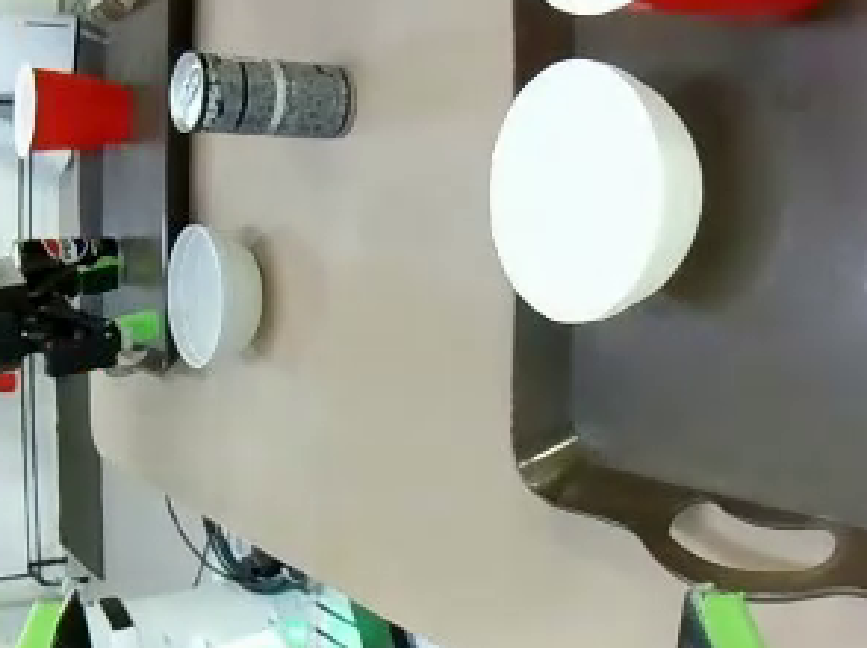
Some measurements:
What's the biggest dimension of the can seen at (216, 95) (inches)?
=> Looks like 4.8 inches.
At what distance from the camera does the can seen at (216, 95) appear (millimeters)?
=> 653 millimeters from the camera.
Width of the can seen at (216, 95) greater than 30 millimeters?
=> Yes.
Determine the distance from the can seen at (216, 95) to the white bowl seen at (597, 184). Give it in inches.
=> About 11.9 inches.
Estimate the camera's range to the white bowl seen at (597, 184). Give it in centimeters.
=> That's 43.3 centimeters.
